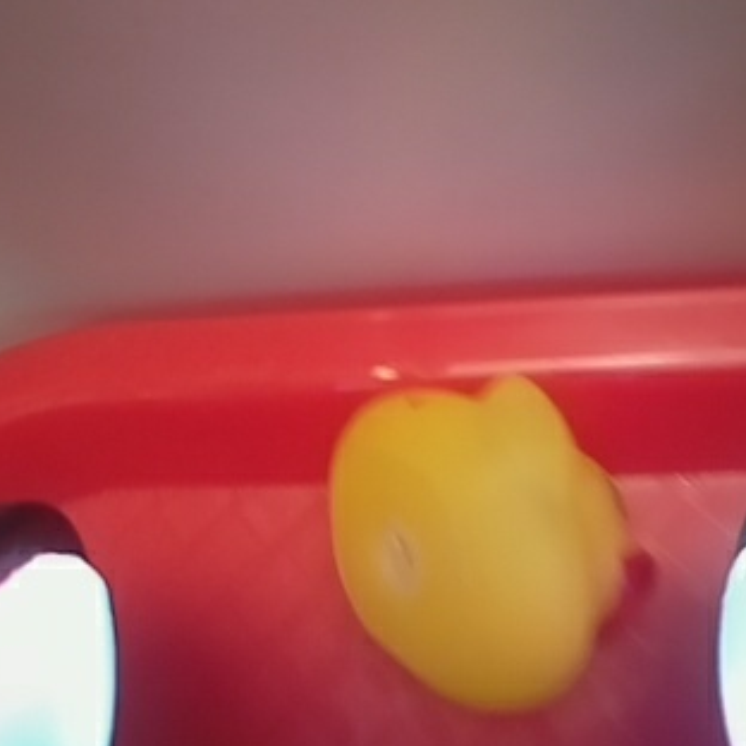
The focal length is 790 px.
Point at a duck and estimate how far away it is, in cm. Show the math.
Location: (477, 539)
Edge pixels: (462, 395), (502, 711)
Size in the image = √((502 - 462)² + (711 - 395)²) = 319 px
Actual size ≈ 3.2 cm
Depth = focal length · actual size / size in the image = 790 · 3.2 / 319 = 7.9 cm
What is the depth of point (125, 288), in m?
0.113
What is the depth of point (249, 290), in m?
0.111
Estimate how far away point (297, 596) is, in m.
0.098
